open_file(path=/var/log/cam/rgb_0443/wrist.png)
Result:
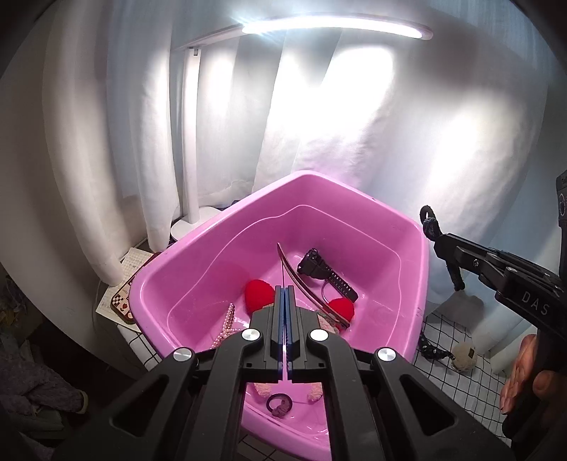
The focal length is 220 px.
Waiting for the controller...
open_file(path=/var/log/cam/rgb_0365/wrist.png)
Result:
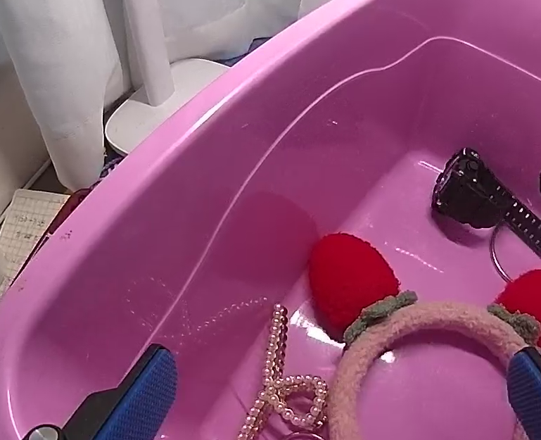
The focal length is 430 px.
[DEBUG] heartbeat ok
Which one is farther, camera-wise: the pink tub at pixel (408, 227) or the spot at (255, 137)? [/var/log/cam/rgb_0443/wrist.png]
The spot at (255, 137)
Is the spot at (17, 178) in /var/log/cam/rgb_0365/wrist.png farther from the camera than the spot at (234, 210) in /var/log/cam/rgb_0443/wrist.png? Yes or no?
Yes
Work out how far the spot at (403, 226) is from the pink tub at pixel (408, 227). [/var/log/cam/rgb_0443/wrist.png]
About 0.7 cm
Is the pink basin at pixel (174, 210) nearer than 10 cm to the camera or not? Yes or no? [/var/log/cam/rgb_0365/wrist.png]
No
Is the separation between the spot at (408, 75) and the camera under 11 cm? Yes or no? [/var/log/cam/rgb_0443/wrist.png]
No
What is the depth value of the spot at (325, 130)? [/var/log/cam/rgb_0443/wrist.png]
About 32.4 cm
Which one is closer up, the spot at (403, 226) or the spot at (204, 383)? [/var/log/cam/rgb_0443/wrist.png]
The spot at (204, 383)
